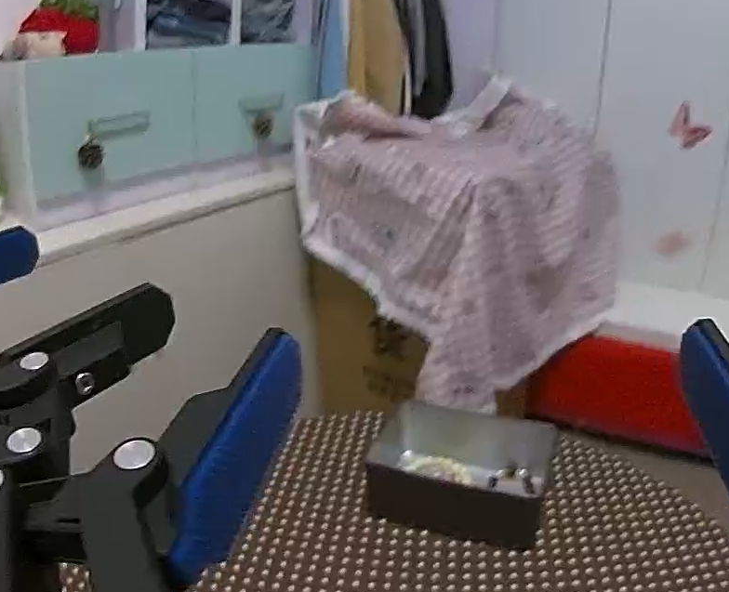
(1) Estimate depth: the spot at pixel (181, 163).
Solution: 113.0 centimeters
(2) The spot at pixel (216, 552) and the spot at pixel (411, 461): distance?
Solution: 47.0 centimeters
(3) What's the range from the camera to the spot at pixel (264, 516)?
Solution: 47.8 centimeters
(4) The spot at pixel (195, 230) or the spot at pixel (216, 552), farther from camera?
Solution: The spot at pixel (195, 230)
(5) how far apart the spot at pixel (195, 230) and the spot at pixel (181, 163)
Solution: 15.6 centimeters
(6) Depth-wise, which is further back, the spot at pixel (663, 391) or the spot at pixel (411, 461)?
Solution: The spot at pixel (663, 391)
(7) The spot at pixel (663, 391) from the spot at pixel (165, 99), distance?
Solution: 136.8 centimeters
